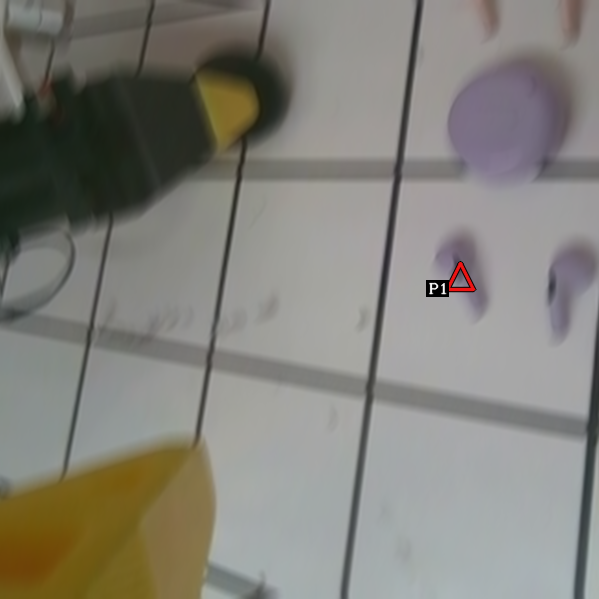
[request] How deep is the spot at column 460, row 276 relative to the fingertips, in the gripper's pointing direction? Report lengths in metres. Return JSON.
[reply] {"value_m": 0.186}
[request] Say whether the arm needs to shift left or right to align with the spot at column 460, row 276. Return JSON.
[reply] {"value": "right"}
